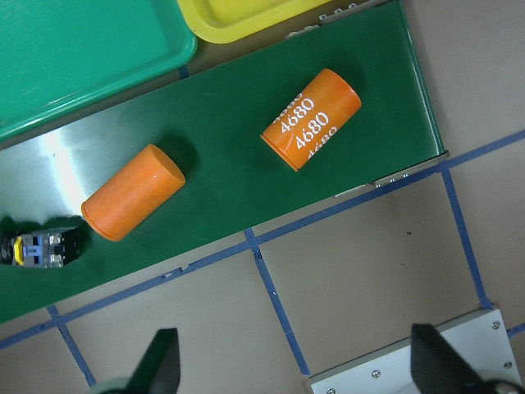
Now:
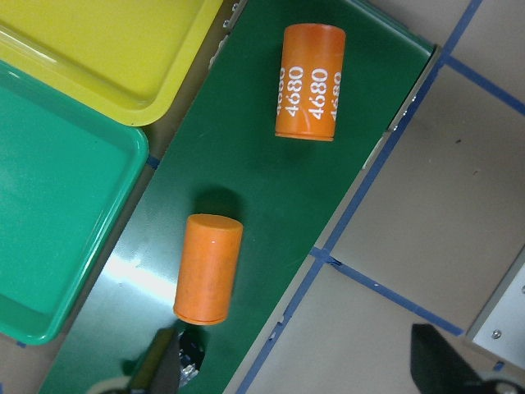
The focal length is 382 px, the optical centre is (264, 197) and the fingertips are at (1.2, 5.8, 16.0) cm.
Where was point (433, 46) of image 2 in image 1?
[445, 150]
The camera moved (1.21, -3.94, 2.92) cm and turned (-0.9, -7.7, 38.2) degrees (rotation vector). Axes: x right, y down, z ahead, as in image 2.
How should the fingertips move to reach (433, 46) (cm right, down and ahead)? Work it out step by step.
Same point in image 1: (445, 150)
Lens distortion: small
Corrected for the turn = (445, 150) rotated by (0.9, 7.7, -38.2) degrees = (432, 15)
Parallax in y = 15 - 46 = -31 px
Pixels from centre = 15 - 197 = -182 px
Depth = (focal length * move down - pixels from centre * move ahead) / parallax = (382 * (-3.94) - (-182) * 2.92) / (-31) = (-1505.08 - (-531.44)) / (-31) = -973.64 / (-31) = 31.4 cm
Right of the camera = (x - centre x) * depth / focal length = (433 - 264) * 31.4 / 382 = 13.9 cm
Down from the camera = (y - centre y) * depth / focal length = (46 - 197) * 31.4 / 382 = -12.4 cm
Offset = (right, down, depth) - fingertips = (13.9, -12.4, 31.4) - (1.2, 5.8, 16.0) = (12.7, -18.2, 15.4) cm
Would the fingertips close on that exact spot? no
